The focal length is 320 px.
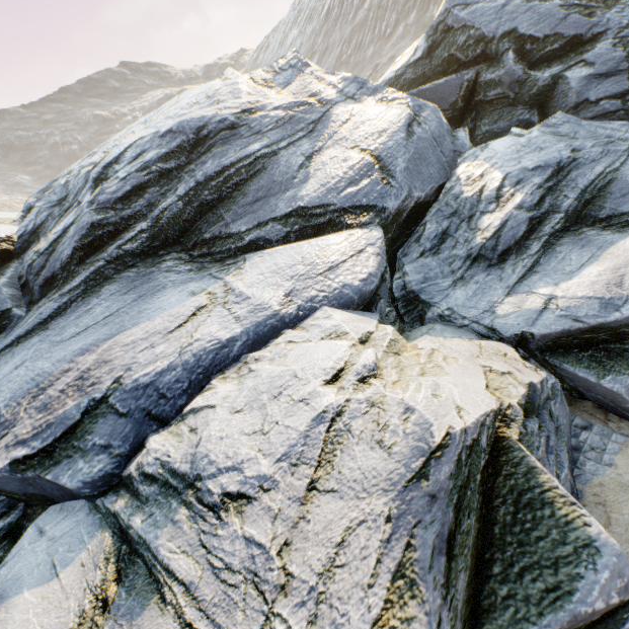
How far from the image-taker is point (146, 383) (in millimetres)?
5386

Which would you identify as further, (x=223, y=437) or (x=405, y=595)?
(x=223, y=437)

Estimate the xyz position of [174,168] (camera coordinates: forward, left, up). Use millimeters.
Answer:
(9540, 4145, 4331)

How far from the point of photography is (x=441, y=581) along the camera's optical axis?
89.1 inches

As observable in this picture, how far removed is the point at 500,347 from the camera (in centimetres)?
555

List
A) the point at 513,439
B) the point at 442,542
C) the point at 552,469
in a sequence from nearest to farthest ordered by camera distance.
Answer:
the point at 442,542
the point at 513,439
the point at 552,469

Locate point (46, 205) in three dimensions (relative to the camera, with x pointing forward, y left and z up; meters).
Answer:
(11.49, 9.61, 3.92)

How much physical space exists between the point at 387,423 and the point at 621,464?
4782mm

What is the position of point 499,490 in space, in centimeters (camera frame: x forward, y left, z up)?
(302, -171, -163)

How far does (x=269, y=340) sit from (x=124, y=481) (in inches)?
115

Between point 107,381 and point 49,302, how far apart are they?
487 centimetres

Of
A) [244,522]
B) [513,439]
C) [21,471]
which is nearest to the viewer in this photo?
[244,522]

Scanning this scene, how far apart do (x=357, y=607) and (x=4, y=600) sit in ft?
16.2

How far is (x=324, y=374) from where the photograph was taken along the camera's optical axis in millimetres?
3673

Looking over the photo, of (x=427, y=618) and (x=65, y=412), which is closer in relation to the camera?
(x=427, y=618)

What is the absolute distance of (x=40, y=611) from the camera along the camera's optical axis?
378 centimetres

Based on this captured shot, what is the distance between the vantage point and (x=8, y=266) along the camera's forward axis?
33.3 ft

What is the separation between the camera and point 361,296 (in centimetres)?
556

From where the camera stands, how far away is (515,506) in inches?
113

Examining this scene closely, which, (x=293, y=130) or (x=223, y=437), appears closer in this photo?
(x=223, y=437)

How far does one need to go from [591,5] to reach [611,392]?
12.5 meters

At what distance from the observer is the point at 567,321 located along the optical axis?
17.7 ft

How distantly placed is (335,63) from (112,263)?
81.0 meters
